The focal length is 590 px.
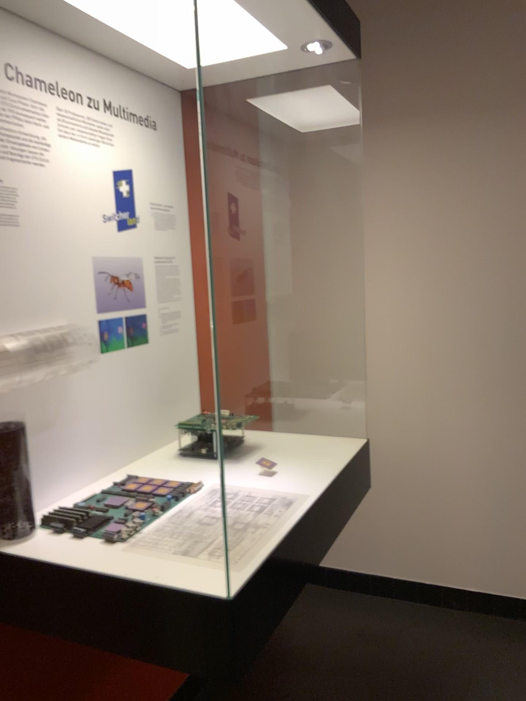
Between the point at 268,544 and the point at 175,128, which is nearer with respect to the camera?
the point at 268,544

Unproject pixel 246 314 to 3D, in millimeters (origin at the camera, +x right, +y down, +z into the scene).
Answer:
(-62, -114, 2398)

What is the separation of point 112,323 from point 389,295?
1343 mm

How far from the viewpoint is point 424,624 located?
2301 millimetres

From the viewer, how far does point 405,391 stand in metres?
2.40

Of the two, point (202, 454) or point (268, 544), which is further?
point (202, 454)

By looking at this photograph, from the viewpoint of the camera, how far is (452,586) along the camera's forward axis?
241 centimetres

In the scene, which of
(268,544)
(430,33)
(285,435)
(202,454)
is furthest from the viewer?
(430,33)

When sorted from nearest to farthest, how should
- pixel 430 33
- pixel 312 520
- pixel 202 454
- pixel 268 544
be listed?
pixel 268 544, pixel 312 520, pixel 202 454, pixel 430 33

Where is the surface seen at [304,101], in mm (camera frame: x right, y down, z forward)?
(130, -744, 1810)

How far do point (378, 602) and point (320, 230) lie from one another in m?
1.57

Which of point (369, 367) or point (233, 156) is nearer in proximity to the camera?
point (233, 156)

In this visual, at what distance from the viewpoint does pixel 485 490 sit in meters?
2.32

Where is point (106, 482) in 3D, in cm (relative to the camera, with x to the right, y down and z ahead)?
(-39, 35, 148)

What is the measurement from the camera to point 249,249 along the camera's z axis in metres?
2.36

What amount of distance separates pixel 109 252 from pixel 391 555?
5.77 feet

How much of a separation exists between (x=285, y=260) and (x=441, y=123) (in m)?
0.81

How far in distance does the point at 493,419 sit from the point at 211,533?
1.51 metres

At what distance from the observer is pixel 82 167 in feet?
4.71

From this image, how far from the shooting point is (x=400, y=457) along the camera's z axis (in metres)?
2.44

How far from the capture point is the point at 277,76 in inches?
67.8

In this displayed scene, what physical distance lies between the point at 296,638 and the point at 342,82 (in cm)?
196

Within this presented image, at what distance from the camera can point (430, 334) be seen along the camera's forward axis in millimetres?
2326
